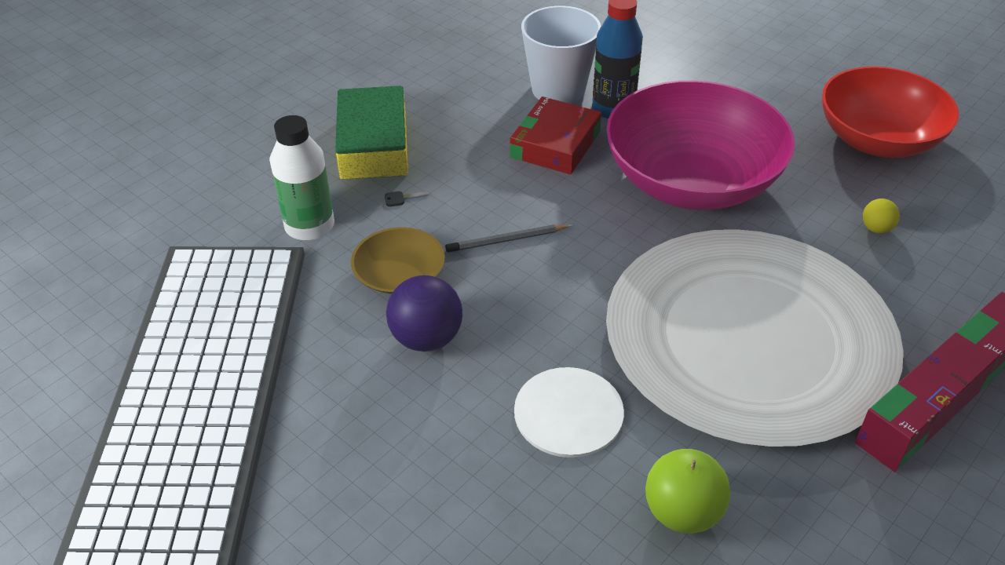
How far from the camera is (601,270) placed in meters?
0.96

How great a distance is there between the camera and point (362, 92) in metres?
1.10

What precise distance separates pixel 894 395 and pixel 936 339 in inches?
5.26

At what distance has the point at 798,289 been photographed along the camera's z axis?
934 mm

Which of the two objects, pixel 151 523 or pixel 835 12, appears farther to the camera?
pixel 835 12

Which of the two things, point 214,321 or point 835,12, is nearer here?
point 214,321

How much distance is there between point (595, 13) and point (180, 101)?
52.8cm

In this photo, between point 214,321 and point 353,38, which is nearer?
point 214,321

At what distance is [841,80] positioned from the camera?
1117 mm

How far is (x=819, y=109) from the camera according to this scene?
1144 mm

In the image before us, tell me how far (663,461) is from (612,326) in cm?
17.4

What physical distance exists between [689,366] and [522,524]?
0.21 metres

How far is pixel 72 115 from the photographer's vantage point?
1.15m

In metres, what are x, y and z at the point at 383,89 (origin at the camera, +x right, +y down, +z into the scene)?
(-0.131, -0.213, 1.107)

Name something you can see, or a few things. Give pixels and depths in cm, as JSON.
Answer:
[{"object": "pencil", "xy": [504, 237], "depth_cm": 98.5}, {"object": "coaster", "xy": [568, 412], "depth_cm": 83.7}]

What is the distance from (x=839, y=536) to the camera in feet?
2.49

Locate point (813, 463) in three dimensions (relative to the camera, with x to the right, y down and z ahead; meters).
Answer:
(0.249, 0.145, 0.804)

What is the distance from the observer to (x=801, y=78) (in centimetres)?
118.9
